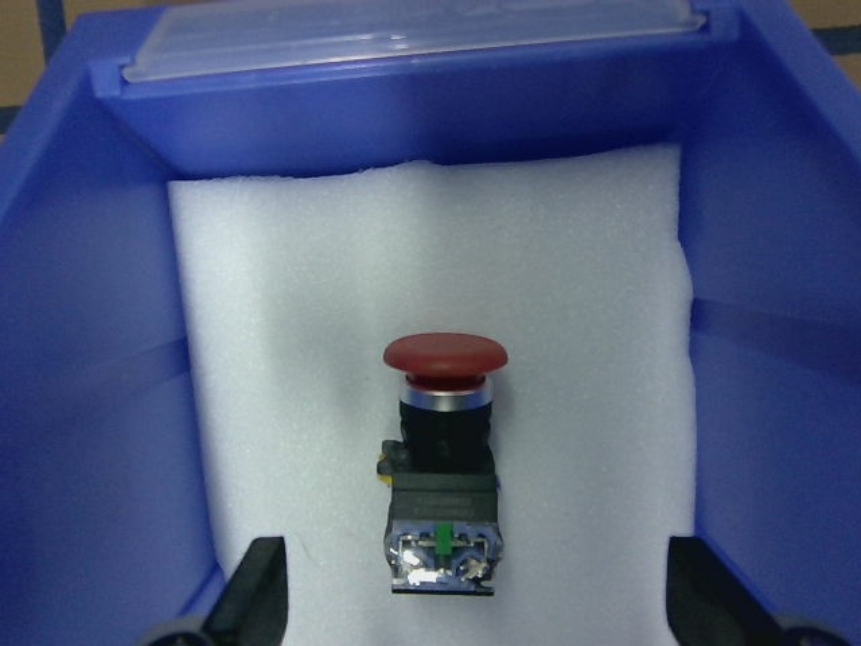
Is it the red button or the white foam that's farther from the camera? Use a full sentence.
Between the white foam and the red button, the one that lies farther from the camera is the white foam.
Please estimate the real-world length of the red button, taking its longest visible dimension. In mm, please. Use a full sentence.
The estimate for the length of the red button is 36 mm.
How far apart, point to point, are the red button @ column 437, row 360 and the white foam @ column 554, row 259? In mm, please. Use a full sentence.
The direct distance between the red button @ column 437, row 360 and the white foam @ column 554, row 259 works out to 60 mm.
